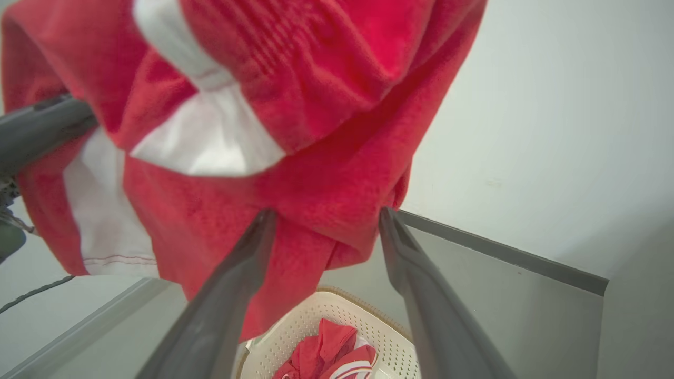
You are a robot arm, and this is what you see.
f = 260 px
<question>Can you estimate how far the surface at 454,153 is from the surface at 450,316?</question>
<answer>21.5 inches</answer>
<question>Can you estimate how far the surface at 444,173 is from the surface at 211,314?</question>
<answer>23.6 inches</answer>
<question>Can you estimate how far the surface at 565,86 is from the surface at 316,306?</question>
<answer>20.7 inches</answer>
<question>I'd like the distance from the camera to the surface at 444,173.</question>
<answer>23.1 inches</answer>
